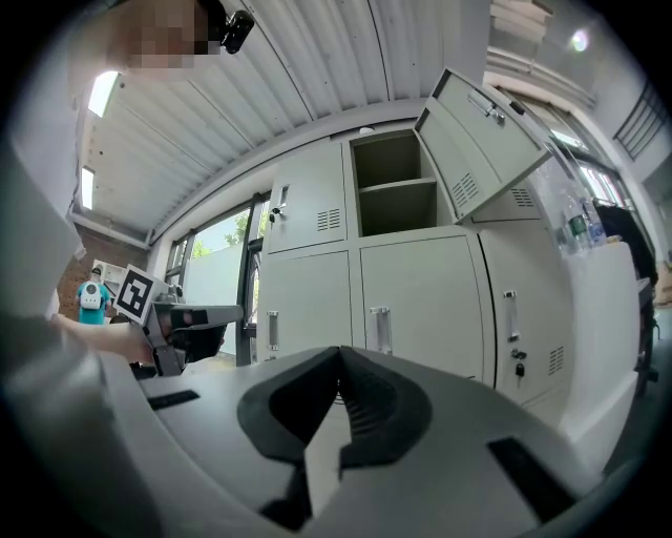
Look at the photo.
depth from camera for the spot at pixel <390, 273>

0.354 m

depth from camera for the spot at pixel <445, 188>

0.357 m

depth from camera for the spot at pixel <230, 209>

1.898 m

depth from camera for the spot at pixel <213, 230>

2.024 m

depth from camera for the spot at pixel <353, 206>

0.428 m

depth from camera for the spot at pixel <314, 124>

1.161 m

